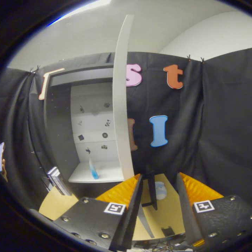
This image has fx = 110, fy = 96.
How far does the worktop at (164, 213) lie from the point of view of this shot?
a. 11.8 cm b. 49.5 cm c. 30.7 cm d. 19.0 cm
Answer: b.
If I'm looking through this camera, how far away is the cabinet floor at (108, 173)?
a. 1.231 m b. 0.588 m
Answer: b.
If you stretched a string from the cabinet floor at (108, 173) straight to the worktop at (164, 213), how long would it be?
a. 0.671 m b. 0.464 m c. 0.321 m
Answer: b.
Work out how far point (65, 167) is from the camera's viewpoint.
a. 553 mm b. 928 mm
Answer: a.
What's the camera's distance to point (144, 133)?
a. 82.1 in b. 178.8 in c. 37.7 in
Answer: c.
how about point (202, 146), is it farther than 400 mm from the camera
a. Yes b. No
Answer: a.
